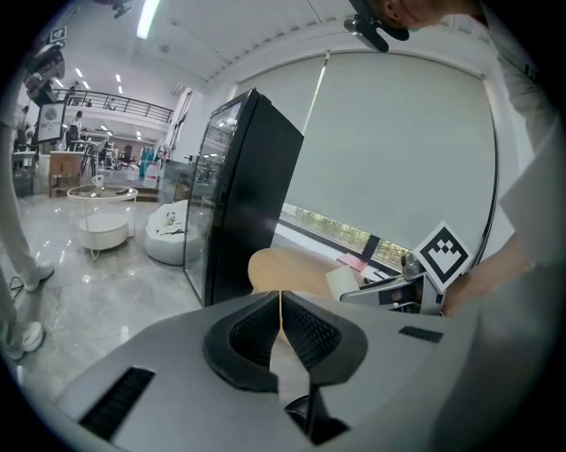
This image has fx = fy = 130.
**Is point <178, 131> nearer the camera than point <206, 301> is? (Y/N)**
N

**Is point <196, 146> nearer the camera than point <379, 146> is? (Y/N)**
N

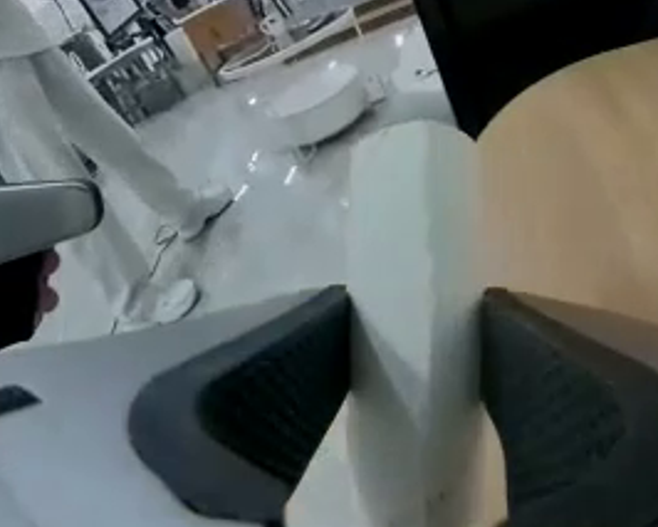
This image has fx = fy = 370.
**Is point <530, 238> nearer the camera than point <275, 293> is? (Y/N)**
Y

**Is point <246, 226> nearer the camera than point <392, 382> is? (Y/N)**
N

